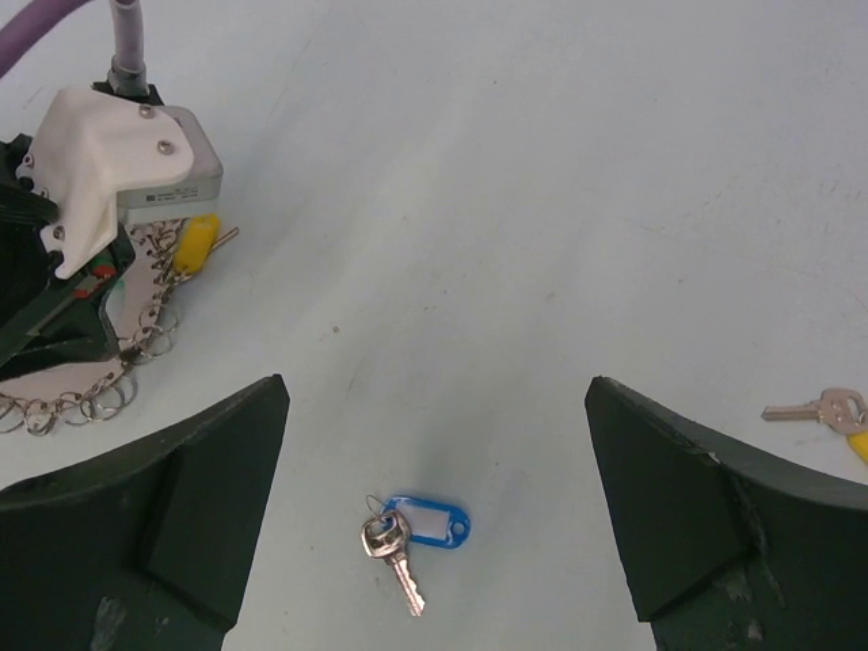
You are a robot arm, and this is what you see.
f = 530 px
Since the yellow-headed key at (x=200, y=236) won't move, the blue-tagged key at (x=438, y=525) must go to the left in the image to meet it.
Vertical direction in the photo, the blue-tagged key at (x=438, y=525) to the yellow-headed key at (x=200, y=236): up.
